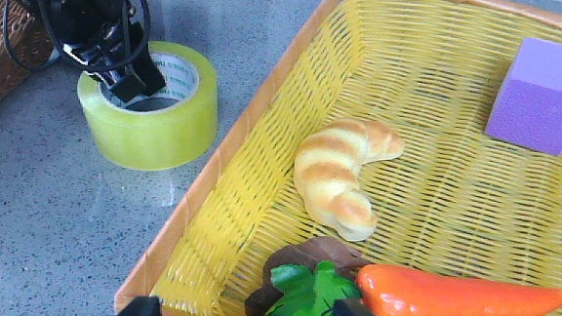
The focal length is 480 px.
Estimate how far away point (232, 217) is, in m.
0.314
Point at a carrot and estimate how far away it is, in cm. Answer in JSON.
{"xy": [416, 302], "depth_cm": 26.4}
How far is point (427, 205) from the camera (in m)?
0.365
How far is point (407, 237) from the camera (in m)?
0.346
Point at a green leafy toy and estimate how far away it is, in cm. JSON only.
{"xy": [302, 310], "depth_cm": 24.3}
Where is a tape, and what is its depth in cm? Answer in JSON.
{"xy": [136, 137], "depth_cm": 37.7}
